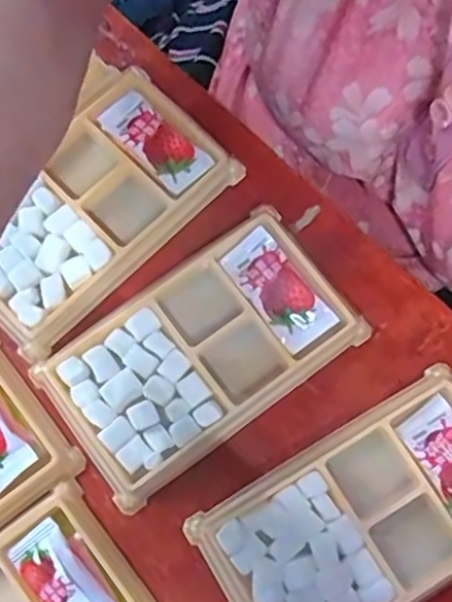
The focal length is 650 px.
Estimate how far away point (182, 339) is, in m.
0.288
